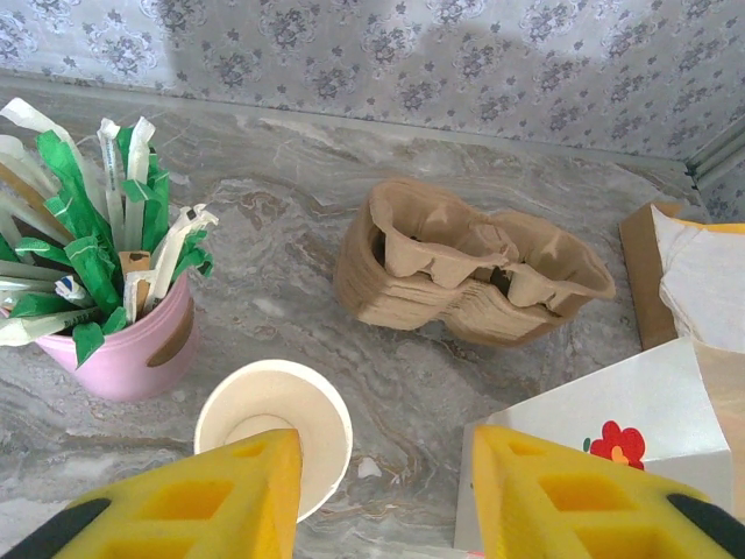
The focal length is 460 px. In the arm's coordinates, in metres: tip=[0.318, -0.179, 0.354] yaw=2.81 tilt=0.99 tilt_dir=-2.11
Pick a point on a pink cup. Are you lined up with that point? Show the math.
Pink cup: at (141, 360)
Going straight down, the gripper lands at: (265, 516)
Gap right in the image: about -0.100 m
Gap up in the image: about 0.089 m
Image right, in the arm's axes = (cos(yaw), sin(yaw)) = (cos(2.81), sin(2.81)) = (-0.946, 0.326)
Image up, in the arm's axes = (-sin(yaw), cos(yaw)) = (-0.326, -0.946)
Move = gap right * image right + gap up * image up = -0.100 * (-0.946, 0.326) + 0.089 * (-0.326, -0.946) = (0.066, -0.117) m
Target = tip + move = (0.318, -0.179) + (0.066, -0.117) = (0.384, -0.296) m
Distance to move = sqrt(0.066^2 + (-0.117)^2) = 0.134 m
Lined up (within 0.02 m)? 0.134 >= 0.02, so no
